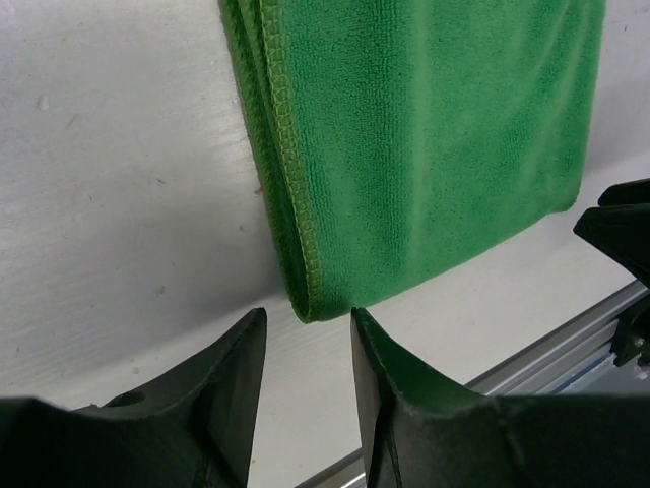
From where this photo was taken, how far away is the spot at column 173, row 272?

Looks like 14.1 cm.

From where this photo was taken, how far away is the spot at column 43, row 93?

Looks like 10.3 cm.

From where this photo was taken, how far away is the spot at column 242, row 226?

Looks like 14.6 cm.

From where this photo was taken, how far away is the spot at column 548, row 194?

Looks like 19.1 cm.

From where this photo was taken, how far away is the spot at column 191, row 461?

Looks like 6.3 cm.

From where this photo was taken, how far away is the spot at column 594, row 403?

Looks like 3.4 cm.

